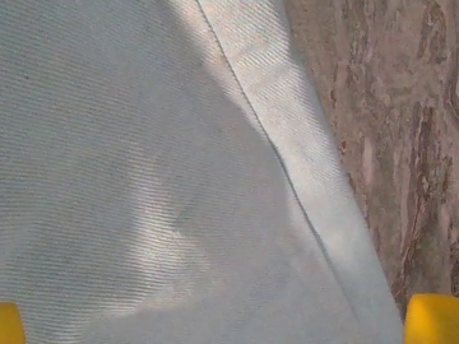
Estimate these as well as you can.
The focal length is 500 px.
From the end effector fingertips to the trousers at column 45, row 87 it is 8 cm.
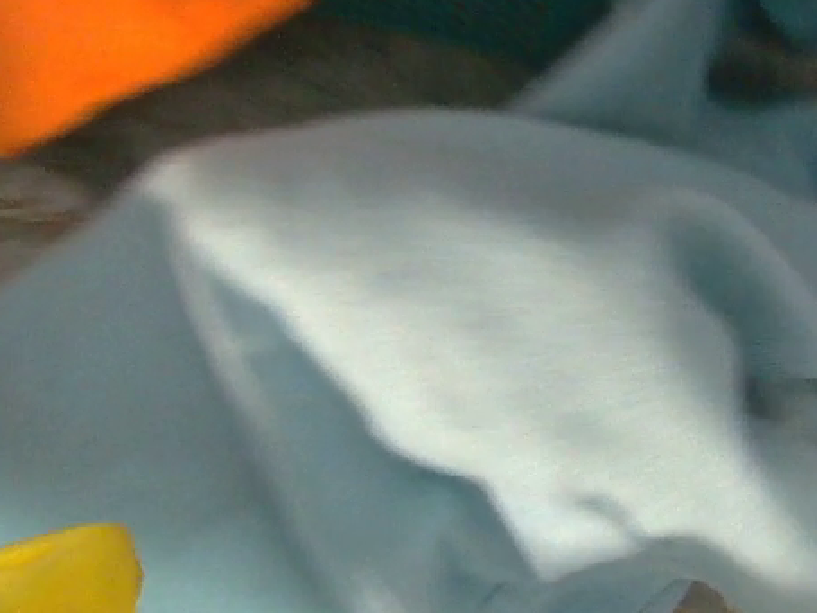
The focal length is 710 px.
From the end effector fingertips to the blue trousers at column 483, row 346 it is 9 cm.
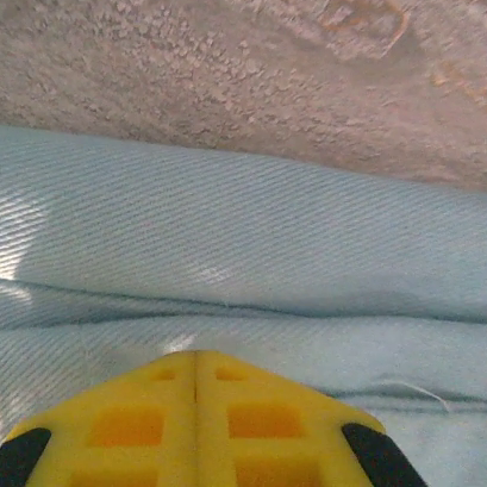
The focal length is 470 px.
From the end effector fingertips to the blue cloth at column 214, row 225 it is 3 cm.
